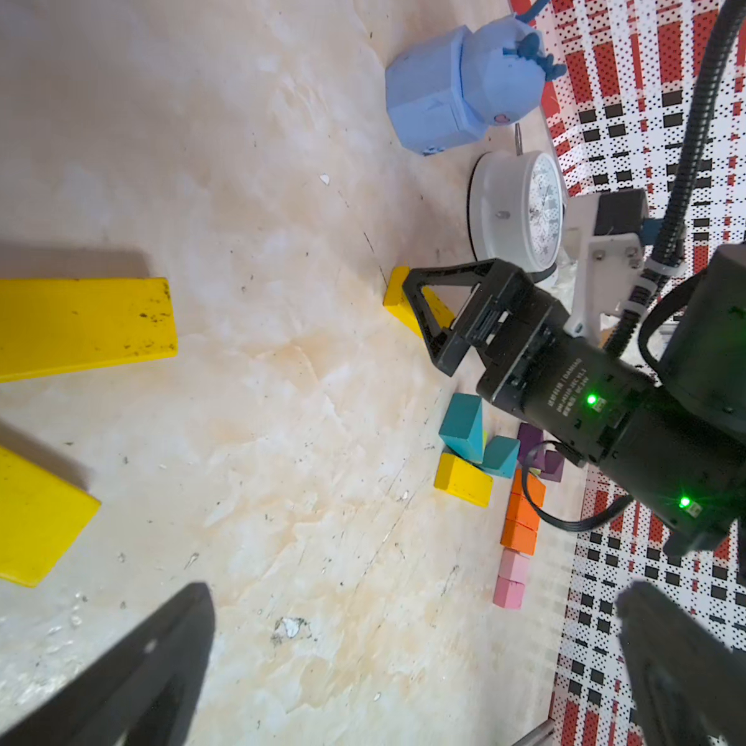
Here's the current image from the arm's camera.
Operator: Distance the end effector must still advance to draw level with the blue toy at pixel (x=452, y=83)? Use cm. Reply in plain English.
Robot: The gripper's remaining advance to be level with the blue toy at pixel (x=452, y=83) is 23.9 centimetres.
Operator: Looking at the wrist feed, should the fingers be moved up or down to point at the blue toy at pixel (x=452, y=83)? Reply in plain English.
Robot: For the jaws to point directly at the blue toy at pixel (x=452, y=83), the camera frame direction is up.
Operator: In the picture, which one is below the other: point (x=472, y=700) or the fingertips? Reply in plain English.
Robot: Point (x=472, y=700) appears below the fingertips in the picture.
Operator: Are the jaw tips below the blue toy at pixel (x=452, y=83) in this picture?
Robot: Yes.
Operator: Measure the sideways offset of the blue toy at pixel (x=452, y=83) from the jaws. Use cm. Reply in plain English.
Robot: For the fingers to line up with the blue toy at pixel (x=452, y=83), the hand should shift 2.3 centimetres right.
